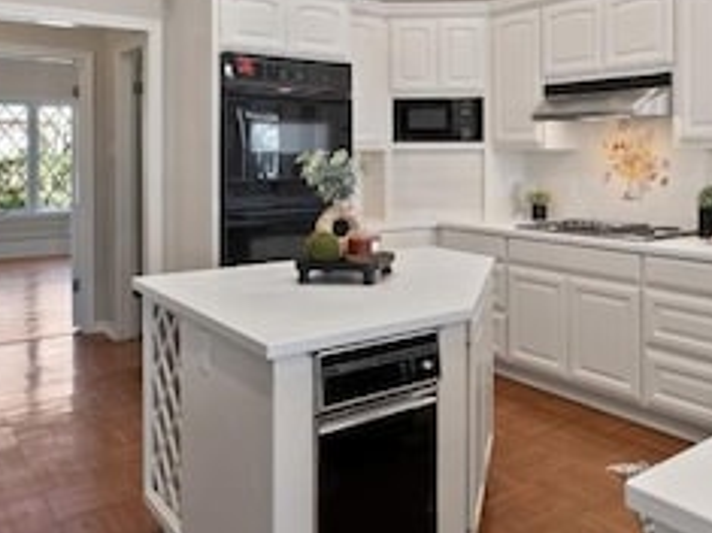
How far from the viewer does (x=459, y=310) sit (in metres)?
1.93

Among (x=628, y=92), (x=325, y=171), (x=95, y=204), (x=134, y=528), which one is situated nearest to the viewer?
(x=325, y=171)

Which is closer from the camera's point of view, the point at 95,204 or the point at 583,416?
the point at 583,416

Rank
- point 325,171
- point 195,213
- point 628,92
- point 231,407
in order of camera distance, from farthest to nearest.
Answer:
point 195,213
point 628,92
point 325,171
point 231,407

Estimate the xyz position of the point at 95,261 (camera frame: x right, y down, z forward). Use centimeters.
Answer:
(-184, -10, 579)

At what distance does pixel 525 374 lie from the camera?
4.11 meters

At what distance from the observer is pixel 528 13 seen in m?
4.07

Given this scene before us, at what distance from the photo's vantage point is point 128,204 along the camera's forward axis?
17.6ft

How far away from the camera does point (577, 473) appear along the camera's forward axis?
2.94m

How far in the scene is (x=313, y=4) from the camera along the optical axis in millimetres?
4102

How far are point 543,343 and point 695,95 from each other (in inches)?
60.9

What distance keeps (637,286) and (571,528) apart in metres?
1.26

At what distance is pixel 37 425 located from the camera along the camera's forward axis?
3943mm

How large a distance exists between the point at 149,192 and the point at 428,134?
1.73 meters

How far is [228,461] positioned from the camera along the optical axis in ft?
6.64

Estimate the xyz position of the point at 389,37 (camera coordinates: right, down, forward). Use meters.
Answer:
(0.26, -1.54, 4.57)

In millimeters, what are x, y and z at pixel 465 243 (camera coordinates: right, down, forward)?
(714, -164, 4346)

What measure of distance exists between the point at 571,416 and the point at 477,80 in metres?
2.19

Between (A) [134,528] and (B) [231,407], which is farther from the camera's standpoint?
(A) [134,528]

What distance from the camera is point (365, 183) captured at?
16.2ft

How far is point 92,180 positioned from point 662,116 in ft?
13.6

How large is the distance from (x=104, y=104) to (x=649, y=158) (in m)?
3.97

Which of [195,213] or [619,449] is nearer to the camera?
[619,449]
